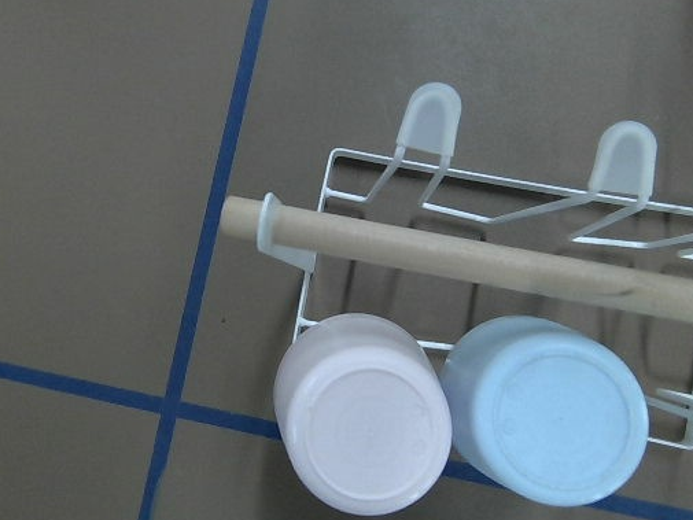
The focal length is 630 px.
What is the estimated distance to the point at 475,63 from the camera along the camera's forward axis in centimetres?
38.6

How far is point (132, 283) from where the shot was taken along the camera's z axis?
0.386 meters

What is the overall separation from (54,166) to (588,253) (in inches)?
13.00

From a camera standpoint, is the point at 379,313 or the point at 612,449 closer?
the point at 612,449

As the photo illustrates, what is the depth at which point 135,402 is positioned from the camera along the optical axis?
1.246 feet

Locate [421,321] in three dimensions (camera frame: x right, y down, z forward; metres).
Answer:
(0.044, 0.036, 0.374)

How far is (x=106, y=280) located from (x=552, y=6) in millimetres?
319

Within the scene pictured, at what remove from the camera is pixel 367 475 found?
0.214 metres

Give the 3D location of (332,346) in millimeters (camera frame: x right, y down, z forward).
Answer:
(-5, 32, 238)

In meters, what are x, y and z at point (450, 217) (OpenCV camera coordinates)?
(0.062, -0.025, 0.379)

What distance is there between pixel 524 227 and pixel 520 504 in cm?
15.8

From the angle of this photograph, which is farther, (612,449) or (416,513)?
(416,513)

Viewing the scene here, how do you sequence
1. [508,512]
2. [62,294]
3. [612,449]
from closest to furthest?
[612,449], [508,512], [62,294]

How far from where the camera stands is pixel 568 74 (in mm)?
382

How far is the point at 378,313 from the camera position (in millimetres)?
376

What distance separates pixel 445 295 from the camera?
0.375 metres

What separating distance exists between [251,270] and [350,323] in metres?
0.138

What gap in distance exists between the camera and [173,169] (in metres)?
0.391

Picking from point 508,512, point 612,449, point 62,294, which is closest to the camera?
point 612,449

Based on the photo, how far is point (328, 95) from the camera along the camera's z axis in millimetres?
389

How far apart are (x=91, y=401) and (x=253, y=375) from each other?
0.330 feet

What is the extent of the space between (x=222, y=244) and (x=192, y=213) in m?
0.028

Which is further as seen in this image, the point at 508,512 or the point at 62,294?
the point at 62,294
